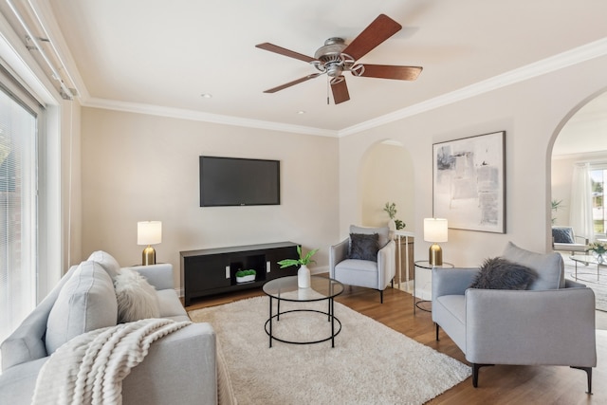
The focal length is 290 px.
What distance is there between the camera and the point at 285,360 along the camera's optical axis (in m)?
2.29

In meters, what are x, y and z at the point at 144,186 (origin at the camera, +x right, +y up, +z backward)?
(-2.02, 0.21, -3.68)

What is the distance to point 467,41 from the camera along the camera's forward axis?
2.19m

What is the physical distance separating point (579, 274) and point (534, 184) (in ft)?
12.1

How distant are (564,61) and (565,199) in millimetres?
6790

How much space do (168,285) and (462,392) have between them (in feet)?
8.44

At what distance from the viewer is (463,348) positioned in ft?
6.80

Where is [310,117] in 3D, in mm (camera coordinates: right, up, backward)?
(103, 1239, -4195)

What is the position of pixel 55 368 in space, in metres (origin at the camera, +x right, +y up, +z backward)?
(-0.92, -0.61, -1.07)

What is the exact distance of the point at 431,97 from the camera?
342cm

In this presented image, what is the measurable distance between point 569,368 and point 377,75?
267cm

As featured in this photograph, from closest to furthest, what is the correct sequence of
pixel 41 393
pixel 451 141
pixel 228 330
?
pixel 41 393
pixel 228 330
pixel 451 141

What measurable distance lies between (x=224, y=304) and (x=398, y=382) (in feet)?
7.28

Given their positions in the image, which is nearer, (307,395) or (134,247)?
(307,395)

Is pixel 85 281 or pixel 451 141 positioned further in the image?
pixel 451 141

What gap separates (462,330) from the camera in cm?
210

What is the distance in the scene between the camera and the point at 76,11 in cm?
183

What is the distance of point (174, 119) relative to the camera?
12.6 feet

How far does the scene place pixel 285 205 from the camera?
15.3 feet

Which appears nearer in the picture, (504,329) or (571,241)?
(504,329)

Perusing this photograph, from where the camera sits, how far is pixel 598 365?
221 cm

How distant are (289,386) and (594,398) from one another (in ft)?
6.47

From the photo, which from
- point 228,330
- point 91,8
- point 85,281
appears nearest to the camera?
point 85,281
